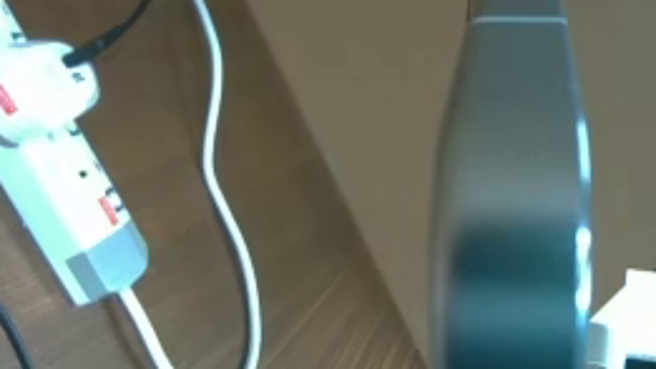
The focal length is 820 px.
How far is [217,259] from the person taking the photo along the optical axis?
66.3 cm

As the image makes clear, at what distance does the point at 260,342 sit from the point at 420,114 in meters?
0.319

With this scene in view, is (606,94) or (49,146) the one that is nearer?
(49,146)

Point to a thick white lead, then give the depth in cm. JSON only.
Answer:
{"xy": [219, 209], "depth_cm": 69.0}

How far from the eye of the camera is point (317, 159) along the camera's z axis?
0.906m

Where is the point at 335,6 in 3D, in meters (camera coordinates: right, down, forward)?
(0.010, -0.188, 0.870)

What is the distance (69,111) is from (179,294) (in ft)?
0.551

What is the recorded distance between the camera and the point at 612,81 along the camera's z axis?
78.1 centimetres

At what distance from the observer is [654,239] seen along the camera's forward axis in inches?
31.83

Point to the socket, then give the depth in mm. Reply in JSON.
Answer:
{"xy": [89, 202], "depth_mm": 523}

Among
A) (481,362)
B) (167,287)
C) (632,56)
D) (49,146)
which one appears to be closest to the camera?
(481,362)

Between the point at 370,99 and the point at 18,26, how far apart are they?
1.359 ft

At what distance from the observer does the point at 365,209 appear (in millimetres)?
924

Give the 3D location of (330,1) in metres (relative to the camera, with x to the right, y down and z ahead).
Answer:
(0.005, -0.193, 0.871)

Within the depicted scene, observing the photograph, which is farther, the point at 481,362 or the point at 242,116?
the point at 242,116

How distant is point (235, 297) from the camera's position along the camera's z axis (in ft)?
2.174

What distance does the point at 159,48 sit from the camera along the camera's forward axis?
0.713m

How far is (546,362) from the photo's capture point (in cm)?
5.7
